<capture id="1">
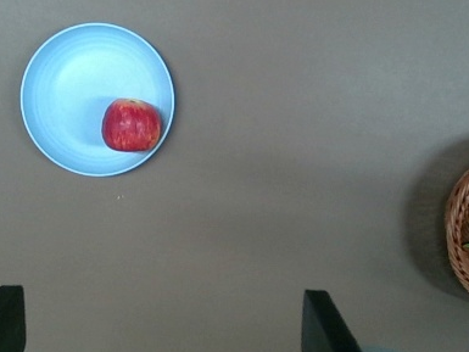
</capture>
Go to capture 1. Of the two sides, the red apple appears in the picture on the left.
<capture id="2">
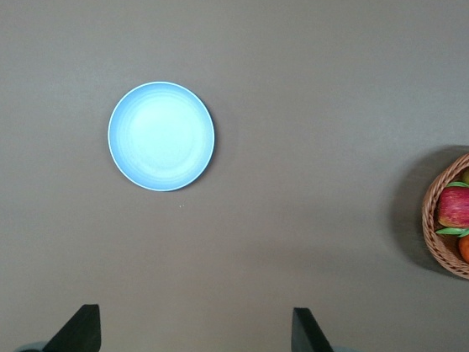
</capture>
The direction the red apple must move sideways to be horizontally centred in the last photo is left.
